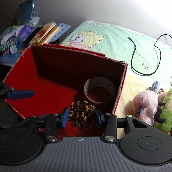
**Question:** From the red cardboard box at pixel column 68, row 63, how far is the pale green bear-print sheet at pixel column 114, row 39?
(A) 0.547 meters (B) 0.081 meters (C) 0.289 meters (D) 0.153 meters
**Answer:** C

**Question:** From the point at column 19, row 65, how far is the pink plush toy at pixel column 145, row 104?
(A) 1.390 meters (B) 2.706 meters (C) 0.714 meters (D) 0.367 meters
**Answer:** D

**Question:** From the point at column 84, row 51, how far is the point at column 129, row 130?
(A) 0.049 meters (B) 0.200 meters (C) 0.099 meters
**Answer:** B

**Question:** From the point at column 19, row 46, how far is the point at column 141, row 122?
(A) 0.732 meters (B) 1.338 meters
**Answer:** A

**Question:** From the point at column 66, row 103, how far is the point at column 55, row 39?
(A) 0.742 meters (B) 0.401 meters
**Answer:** B

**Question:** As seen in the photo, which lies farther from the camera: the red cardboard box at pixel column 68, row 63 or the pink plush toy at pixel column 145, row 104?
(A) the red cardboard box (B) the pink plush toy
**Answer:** A

